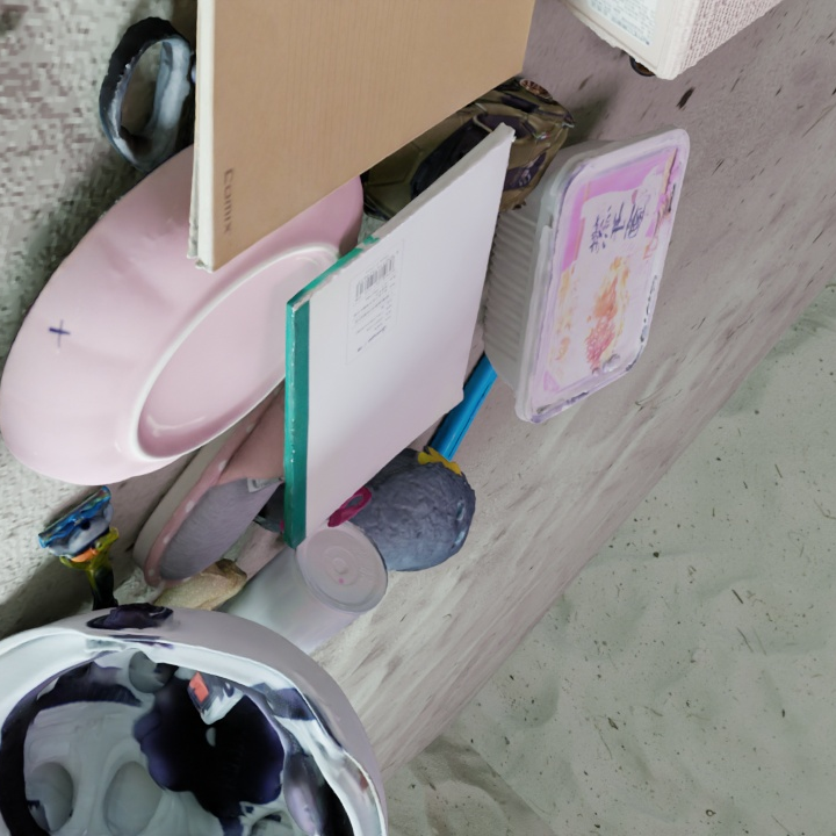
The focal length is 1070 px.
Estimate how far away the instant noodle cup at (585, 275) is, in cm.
67.5
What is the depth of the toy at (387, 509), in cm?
83.0
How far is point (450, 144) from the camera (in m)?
0.514
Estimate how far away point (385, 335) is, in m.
0.535
